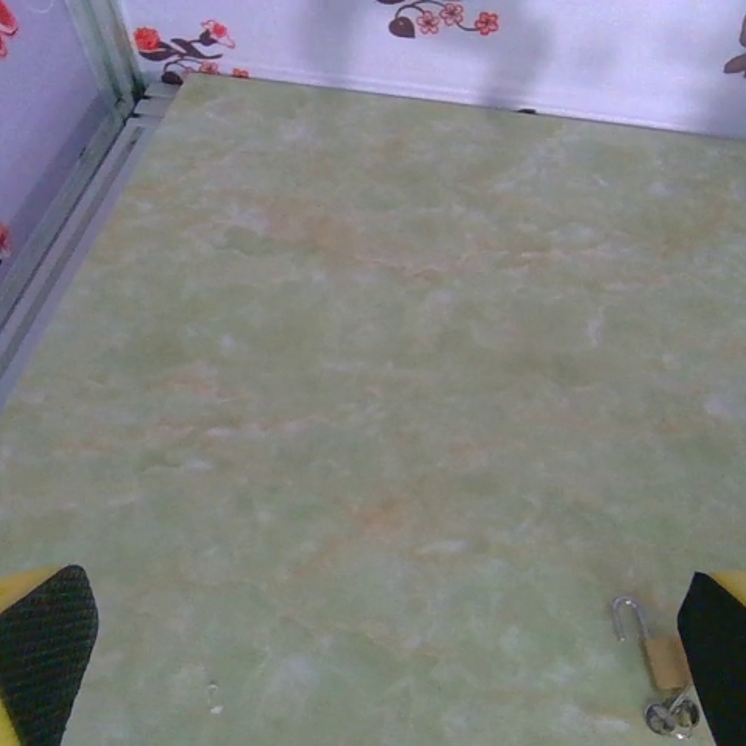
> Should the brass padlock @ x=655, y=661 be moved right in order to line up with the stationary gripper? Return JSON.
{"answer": false}
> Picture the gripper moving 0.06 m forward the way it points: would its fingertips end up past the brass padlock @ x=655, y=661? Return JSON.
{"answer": false}
